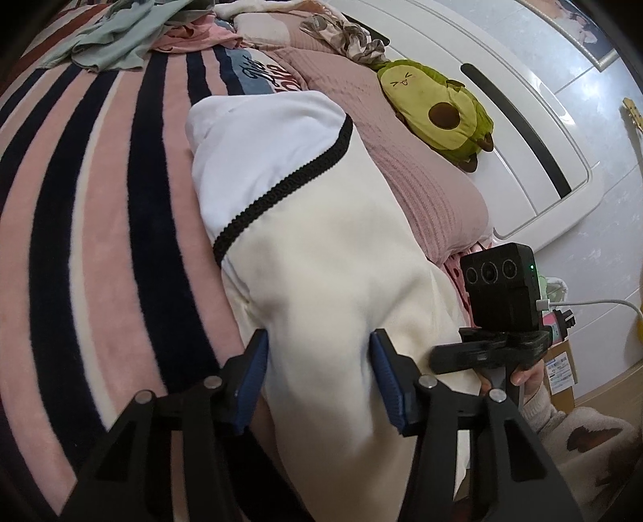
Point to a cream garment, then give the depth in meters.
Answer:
(333, 257), 0.118 meters

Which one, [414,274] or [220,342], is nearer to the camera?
[220,342]

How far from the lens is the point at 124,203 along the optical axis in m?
0.114

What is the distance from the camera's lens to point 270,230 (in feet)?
0.380

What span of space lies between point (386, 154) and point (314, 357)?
0.327m

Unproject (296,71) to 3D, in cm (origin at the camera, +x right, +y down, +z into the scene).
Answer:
(-5.5, -46.1, 43.0)

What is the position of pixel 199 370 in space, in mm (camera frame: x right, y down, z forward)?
(-61, 50, 106)

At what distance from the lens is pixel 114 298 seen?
92 millimetres

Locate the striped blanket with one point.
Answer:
(100, 209)

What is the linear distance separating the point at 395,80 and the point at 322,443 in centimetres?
76.1

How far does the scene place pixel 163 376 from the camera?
9.3 cm

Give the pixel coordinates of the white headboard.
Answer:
[522,133]

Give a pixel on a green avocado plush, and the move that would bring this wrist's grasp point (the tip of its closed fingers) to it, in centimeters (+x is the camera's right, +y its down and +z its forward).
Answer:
[437, 108], offset (30.1, -45.1, 34.4)

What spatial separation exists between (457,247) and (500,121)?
0.541 meters

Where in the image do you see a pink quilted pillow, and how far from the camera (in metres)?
(422, 172), 0.328 metres

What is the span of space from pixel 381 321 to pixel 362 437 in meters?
0.060

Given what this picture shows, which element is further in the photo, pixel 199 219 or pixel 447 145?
pixel 447 145

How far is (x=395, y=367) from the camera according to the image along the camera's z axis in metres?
0.086

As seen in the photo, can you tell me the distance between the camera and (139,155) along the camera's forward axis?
13.9cm

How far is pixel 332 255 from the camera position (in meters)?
0.118

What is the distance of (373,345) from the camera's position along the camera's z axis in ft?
0.346

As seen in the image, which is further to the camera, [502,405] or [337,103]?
[337,103]
